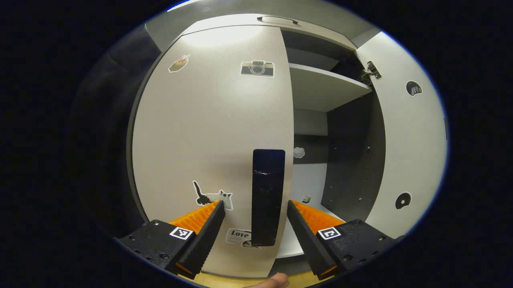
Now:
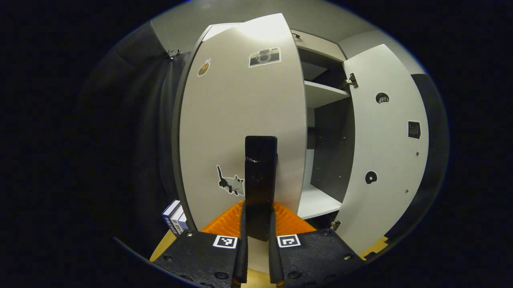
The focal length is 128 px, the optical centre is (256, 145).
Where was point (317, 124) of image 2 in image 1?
[331, 131]
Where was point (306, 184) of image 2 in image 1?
[315, 205]
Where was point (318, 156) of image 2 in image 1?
[331, 171]
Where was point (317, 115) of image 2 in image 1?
[330, 120]
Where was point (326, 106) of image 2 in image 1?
[341, 107]
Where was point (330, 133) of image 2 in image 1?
[346, 142]
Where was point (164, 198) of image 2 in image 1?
hidden
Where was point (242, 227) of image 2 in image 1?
on the gripper
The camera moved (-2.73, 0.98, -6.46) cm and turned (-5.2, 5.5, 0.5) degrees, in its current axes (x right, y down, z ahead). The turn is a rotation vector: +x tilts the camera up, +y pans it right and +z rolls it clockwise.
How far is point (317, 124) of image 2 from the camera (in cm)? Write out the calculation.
Same point in image 1: (331, 131)
Lens distortion: too large to triangulate
Estimated depth ≈ 49.2 cm
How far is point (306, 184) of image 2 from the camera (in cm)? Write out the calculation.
Same point in image 1: (315, 205)
Lens distortion: too large to triangulate
Estimated depth ≈ 55.4 cm
